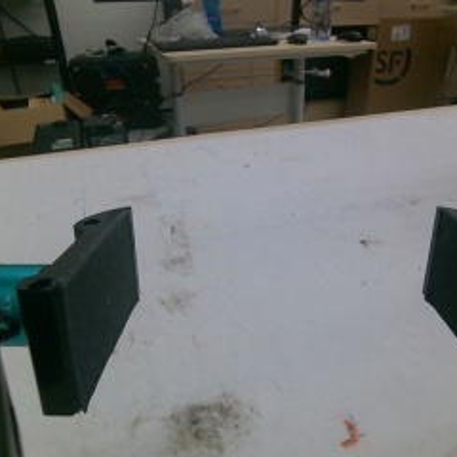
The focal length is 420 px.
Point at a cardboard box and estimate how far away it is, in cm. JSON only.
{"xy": [398, 73], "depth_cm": 242.2}
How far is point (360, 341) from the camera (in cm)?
19.3
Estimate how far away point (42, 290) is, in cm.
6.5
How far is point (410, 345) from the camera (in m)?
0.191
